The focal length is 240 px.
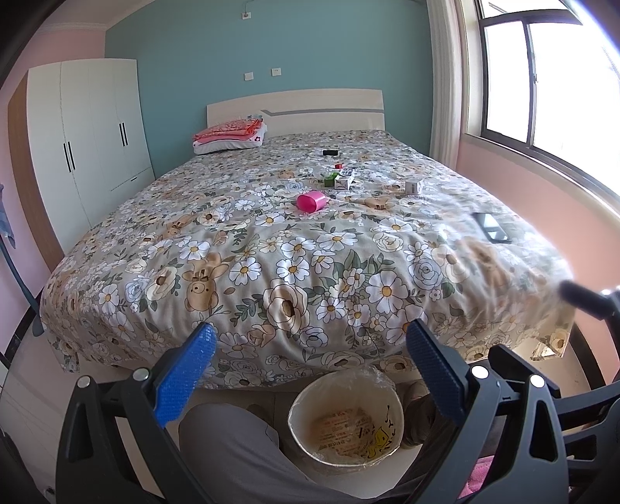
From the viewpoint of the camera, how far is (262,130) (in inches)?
74.52

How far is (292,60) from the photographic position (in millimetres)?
1734

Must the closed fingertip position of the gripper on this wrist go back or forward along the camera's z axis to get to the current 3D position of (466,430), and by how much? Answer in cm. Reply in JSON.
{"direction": "back", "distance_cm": 8.6}

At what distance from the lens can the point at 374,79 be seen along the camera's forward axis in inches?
71.69

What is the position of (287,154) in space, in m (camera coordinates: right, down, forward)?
(-0.157, -0.648, 1.384)

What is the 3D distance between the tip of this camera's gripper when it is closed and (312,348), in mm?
312

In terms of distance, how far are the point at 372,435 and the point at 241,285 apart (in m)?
0.558

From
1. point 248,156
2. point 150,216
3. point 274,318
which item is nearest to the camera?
point 274,318

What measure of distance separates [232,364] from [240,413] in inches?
4.63

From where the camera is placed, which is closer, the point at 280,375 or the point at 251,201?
the point at 280,375

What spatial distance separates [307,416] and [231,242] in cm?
50.6

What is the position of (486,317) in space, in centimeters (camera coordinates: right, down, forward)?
(35.7, 12.2, 38.1)

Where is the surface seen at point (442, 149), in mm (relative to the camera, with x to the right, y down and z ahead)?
(1232, -1029, 1847)

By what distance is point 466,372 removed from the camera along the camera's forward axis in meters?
0.069

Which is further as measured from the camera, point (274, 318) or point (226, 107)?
point (226, 107)

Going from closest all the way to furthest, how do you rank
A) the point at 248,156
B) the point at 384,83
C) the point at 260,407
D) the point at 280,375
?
the point at 280,375
the point at 260,407
the point at 248,156
the point at 384,83

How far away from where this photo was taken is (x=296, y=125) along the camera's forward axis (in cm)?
205.3

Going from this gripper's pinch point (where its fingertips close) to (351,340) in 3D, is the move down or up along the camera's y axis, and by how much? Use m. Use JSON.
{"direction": "down", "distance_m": 0.110}

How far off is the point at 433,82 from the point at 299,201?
2215 mm

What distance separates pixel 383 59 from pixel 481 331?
252.3cm

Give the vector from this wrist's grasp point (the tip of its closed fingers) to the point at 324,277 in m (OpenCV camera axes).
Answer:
(0.022, 0.000, 0.292)

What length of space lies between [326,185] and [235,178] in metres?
0.481

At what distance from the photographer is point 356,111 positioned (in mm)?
1981

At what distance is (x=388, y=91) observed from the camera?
1.882 m

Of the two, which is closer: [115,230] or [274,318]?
[274,318]

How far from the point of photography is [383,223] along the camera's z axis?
552 mm

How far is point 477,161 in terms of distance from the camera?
1501 mm
